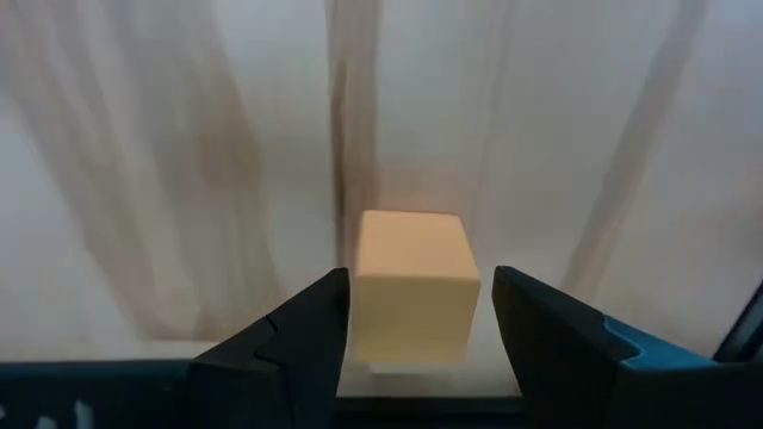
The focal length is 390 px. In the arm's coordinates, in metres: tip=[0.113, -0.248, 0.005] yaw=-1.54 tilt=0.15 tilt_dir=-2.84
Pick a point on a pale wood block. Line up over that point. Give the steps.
Pale wood block: pixel (417, 274)
Going straight down, the gripper lands at: (420, 286)
Offset right in the picture ≈ -0.003 m
Offset up in the picture ≈ 0.011 m
Picture right, in the arm's axes = (cos(yaw), sin(yaw)) = (cos(-1.54), sin(-1.54)) = (0.031, -1.000)
Picture up, in the arm's axes = (-sin(yaw), cos(yaw)) = (1.000, 0.031)
Move = offset right * picture right + offset up * picture up = -0.003 * (0.031, -1.000) + 0.011 * (1.000, 0.031) = (0.011, 0.003) m
Goal = tip + move = (0.113, -0.248) + (0.011, 0.003) = (0.124, -0.245) m
Length of the move = sqrt(0.011^2 + 0.003^2) = 0.011 m
Lined up to begin with (within 0.02 m)? 0.011 < 0.02, so yes
